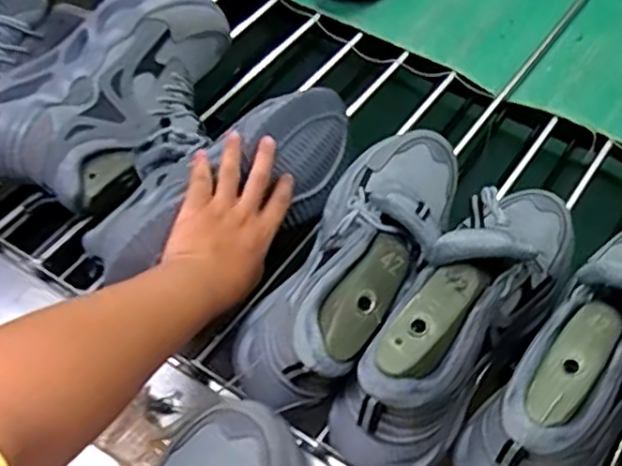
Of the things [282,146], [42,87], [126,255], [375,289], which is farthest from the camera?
[42,87]

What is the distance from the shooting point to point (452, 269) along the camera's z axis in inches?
18.98

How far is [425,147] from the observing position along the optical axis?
25.01 inches

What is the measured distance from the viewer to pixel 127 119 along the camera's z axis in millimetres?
738

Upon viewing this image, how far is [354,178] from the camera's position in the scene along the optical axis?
0.63 meters

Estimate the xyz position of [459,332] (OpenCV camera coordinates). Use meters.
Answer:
(0.113, 0.075, 0.478)

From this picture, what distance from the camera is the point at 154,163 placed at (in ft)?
2.33

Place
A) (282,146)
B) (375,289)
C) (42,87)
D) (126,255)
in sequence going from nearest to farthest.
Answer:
(375,289), (126,255), (282,146), (42,87)

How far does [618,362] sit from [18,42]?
2.322 feet

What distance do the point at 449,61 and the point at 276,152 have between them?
311 millimetres

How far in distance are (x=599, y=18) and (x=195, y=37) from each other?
51.8cm

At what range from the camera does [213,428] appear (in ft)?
1.56

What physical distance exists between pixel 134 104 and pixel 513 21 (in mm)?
486

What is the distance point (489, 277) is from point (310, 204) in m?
0.24

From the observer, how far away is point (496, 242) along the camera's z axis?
452mm

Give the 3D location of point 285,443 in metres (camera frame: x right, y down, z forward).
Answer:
(-0.017, 0.158, 0.488)

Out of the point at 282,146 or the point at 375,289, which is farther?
the point at 282,146

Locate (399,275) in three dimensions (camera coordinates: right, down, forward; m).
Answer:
(0.072, 0.034, 0.516)

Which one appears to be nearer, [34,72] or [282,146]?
[282,146]

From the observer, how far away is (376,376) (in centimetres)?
45.9

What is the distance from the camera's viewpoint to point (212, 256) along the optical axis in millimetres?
561

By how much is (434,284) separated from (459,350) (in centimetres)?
5.4

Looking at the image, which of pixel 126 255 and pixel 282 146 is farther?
pixel 282 146
